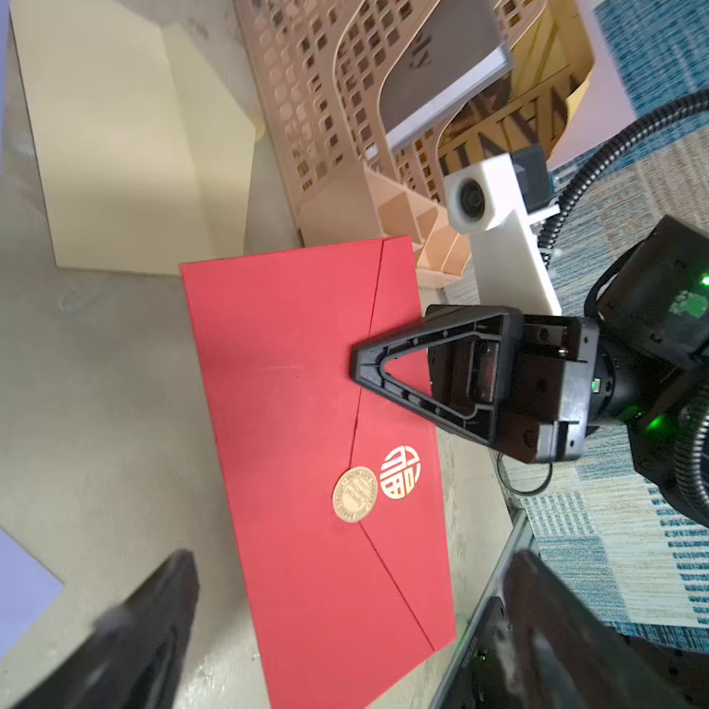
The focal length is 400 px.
Is the gold seal located at a straight-line distance greater than 5 centimetres from the gripper's fingertips?
[1] Yes
[2] No
1
Does the red envelope fall inside a 19 centimetres radius around the gripper's fingertips?
[1] No
[2] Yes
2
